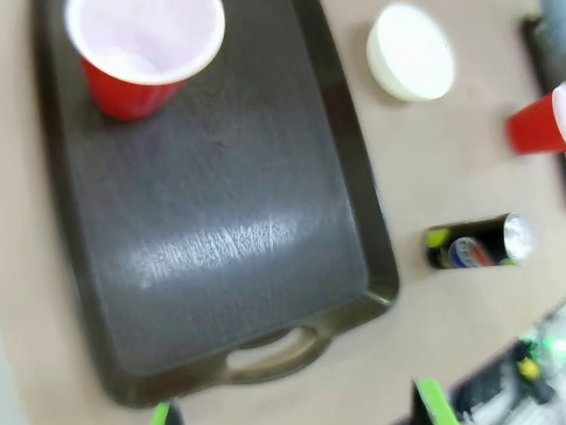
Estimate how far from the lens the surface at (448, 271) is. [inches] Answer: Depth: 19.0 inches.
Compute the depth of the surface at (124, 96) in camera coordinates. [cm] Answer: I'd estimate 26.8 centimeters.
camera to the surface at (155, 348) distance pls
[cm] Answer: The depth is 32.4 centimeters.
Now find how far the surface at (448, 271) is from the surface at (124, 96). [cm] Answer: About 40.3 centimeters.
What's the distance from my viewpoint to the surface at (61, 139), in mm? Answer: Approximately 309 millimeters.
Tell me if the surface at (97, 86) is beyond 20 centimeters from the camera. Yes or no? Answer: Yes
